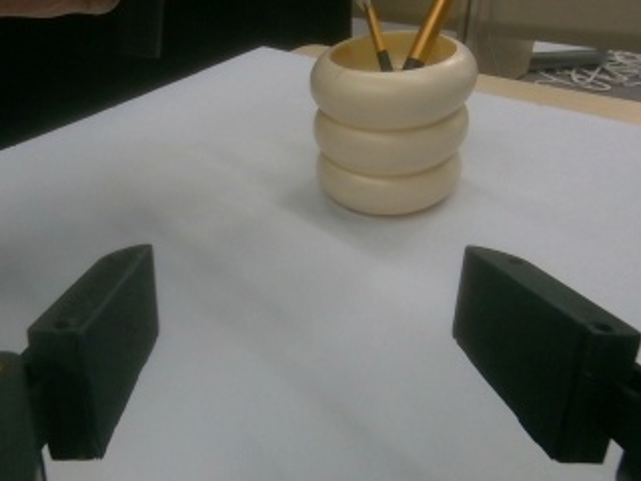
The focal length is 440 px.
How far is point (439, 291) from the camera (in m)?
0.245
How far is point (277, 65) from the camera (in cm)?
57.5
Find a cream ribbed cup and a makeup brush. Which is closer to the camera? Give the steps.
Cream ribbed cup: at (391, 115), depth ≈ 24.9 cm
Makeup brush: at (377, 39), depth ≈ 29.7 cm
Depths: 24.9 < 29.7
Closer: cream ribbed cup
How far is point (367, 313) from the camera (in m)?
0.240
